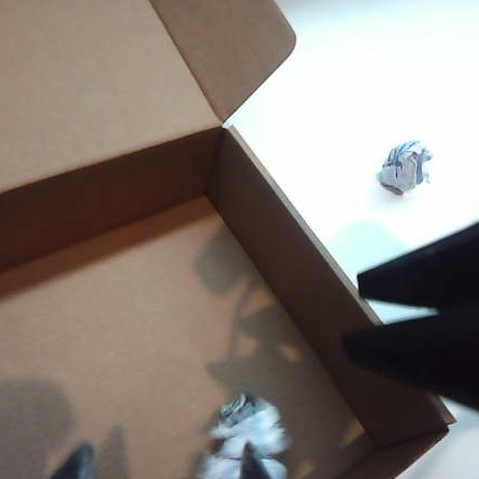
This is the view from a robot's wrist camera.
**Question:** If the image were rotated 180 degrees in its own plane, which side of the loose ball at (404, 166) would the blurred paper ball at (229, 460) be on, left or right? Answer in JSON.
**Answer:** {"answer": "right"}

**Question:** Suppose someone exchanges the positions of the blurred paper ball at (229, 460) and the loose ball at (404, 166); where would the loose ball at (404, 166) sit relative to the blurred paper ball at (229, 460) in the photo, left or right? Answer in JSON.
**Answer:** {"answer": "left"}

